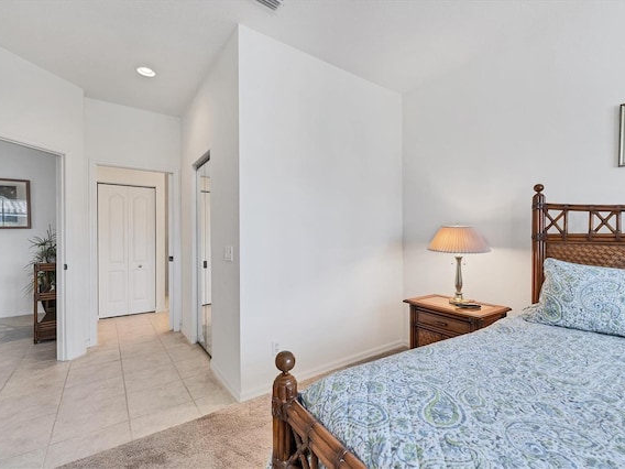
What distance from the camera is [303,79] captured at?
272cm

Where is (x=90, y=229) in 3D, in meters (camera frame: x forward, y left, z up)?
(3.61, 2.51, 0.06)

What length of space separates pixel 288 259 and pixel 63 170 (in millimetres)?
2598

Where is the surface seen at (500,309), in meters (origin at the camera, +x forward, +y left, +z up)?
(2.37, -1.44, -0.58)

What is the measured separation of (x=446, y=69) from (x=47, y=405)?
4.30 metres

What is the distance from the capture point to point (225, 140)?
2.64 metres

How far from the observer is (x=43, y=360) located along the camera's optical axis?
3.18 metres

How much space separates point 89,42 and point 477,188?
3.50 meters

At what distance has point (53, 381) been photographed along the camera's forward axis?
2.73m

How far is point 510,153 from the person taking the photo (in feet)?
8.34

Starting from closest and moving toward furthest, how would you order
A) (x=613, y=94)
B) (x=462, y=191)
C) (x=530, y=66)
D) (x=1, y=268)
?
(x=613, y=94) < (x=530, y=66) < (x=462, y=191) < (x=1, y=268)

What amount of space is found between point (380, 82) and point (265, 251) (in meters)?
2.12

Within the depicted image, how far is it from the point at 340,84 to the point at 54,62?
104 inches

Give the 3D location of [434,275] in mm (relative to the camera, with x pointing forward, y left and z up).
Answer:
(3130, -1225, -416)

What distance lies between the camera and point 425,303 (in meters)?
2.60

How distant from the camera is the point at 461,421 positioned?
2.77 feet

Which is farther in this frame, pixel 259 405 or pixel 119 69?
pixel 119 69

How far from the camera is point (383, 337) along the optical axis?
3.30 metres

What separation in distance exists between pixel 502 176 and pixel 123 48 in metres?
3.37

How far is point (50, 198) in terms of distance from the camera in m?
4.98

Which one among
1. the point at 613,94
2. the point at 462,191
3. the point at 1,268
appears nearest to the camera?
the point at 613,94

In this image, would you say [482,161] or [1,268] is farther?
[1,268]

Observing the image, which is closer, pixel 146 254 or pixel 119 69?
pixel 119 69
